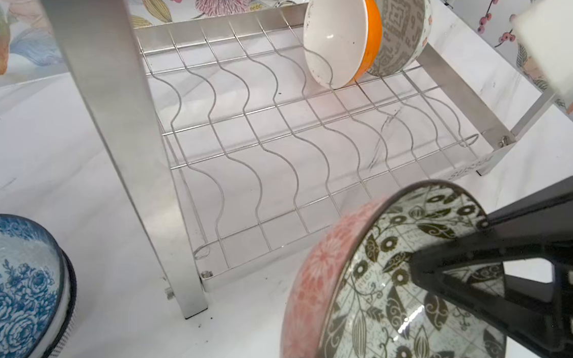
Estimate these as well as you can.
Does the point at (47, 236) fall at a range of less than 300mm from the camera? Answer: yes
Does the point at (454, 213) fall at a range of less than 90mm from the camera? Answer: no
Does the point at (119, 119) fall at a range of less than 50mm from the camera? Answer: no
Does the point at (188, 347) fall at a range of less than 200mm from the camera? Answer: no
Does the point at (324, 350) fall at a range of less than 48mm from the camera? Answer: no
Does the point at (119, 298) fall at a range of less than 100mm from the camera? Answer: no
